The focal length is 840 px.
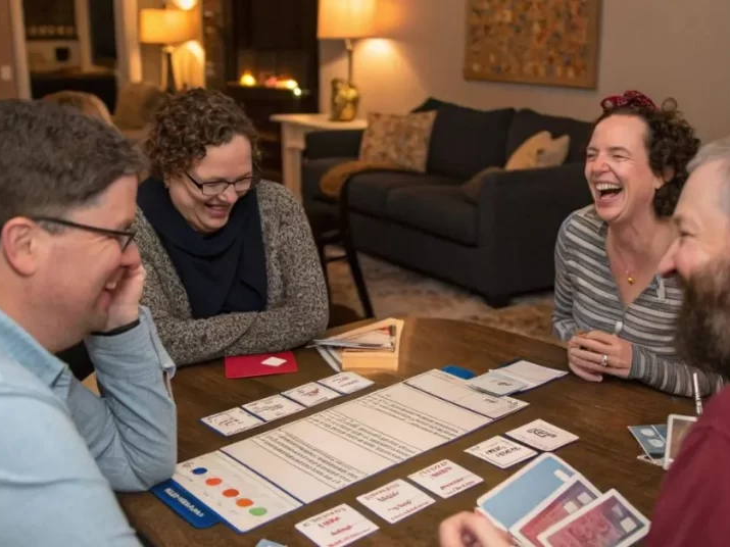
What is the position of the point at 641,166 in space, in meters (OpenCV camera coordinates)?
(0.66, -0.25, 1.97)

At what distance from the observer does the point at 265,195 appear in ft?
6.93

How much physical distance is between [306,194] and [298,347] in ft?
13.3

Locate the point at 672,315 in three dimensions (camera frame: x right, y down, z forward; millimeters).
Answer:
(687, 95, 1858)

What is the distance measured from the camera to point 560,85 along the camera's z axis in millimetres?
5135

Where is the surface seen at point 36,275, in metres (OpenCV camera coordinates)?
(-0.39, 0.00, 1.02)

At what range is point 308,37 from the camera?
7848mm

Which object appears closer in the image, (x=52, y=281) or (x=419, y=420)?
(x=52, y=281)

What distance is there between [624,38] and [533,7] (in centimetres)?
72

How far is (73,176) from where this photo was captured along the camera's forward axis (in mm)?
1010

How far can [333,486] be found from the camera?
50.6 inches

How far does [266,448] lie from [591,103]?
4.11m

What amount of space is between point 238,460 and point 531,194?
3171 millimetres

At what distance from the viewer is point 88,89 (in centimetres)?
946

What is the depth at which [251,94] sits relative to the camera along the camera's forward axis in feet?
27.6

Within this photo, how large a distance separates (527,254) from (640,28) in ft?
4.82

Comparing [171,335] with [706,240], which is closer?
[706,240]

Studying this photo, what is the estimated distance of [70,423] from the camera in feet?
3.18

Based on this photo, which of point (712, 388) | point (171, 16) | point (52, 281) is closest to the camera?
point (52, 281)

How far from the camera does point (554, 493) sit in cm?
120

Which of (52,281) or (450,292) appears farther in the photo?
(450,292)

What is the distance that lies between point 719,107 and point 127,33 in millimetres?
6730

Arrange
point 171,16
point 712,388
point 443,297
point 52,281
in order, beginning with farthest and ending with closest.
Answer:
point 171,16, point 443,297, point 712,388, point 52,281
